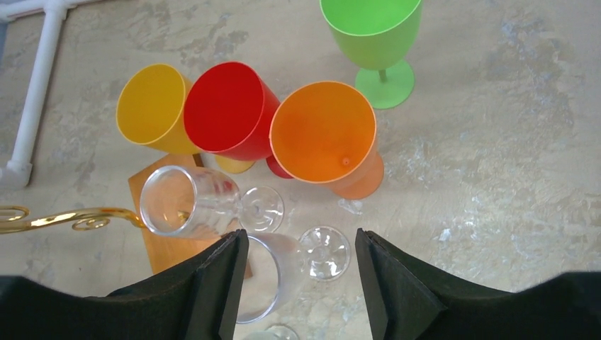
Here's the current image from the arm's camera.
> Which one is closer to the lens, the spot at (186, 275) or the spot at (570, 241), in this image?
The spot at (186, 275)
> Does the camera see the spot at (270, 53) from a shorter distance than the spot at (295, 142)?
No
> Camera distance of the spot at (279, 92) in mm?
About 442 mm
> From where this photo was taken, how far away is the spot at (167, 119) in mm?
About 345 mm
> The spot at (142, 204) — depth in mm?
About 259 mm
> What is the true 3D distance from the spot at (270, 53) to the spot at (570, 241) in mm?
About 435 mm
